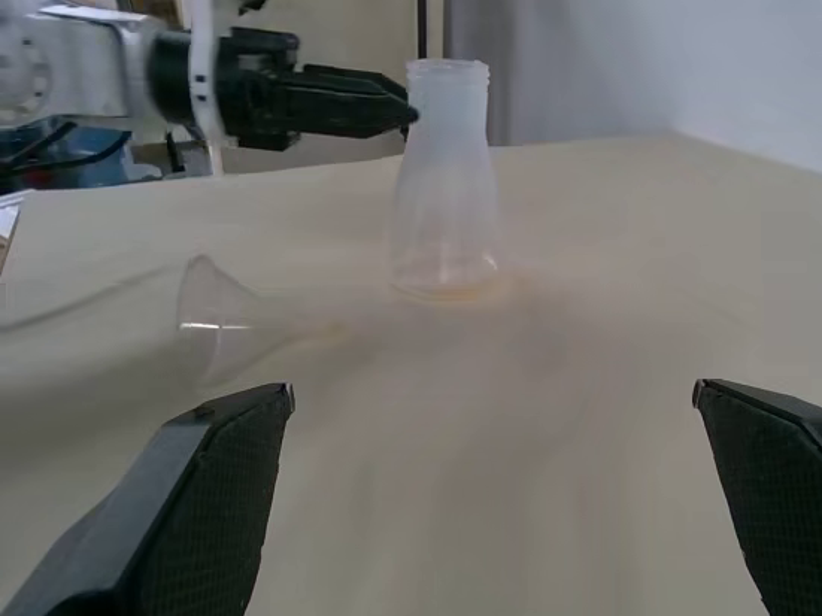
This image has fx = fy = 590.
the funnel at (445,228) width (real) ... 57 mm
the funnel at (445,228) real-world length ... 138 mm
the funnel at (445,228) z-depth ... 355 mm
